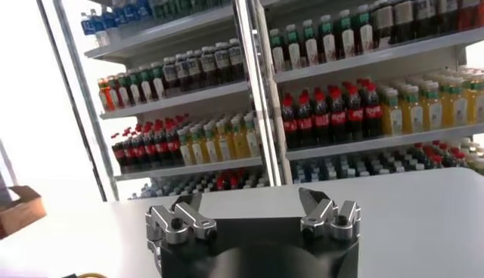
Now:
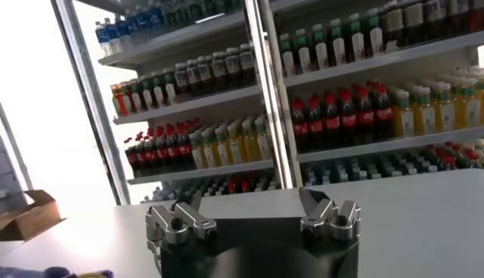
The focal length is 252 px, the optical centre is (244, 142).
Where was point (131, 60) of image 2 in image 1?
[118, 54]
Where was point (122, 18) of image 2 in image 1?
[109, 9]
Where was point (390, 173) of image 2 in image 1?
[378, 171]
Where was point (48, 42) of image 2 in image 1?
[33, 33]
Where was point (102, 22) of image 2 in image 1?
[88, 13]
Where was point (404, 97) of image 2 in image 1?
[393, 95]
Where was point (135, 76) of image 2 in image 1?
[123, 70]
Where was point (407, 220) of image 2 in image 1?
[389, 219]
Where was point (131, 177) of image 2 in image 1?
[119, 174]
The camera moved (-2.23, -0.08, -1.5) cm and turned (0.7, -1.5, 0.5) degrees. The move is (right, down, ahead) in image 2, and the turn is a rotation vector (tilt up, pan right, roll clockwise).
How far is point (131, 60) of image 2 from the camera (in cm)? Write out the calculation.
In image 1: (118, 54)
Lens distortion: small
Corrected for the turn = (118, 54) rotated by (-0.7, 1.5, -0.5) degrees = (126, 60)
Parallax in x = 126 - 131 = -5 px, too small to triangulate
Depth by eye ≈ 152.0 cm
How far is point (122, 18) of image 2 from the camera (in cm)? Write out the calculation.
In image 1: (109, 9)
Lens distortion: small
Corrected for the turn = (109, 9) rotated by (-0.7, 1.5, -0.5) degrees = (117, 16)
Parallax in x = 117 - 122 = -5 px, too small to triangulate
Depth by eye ≈ 138.5 cm
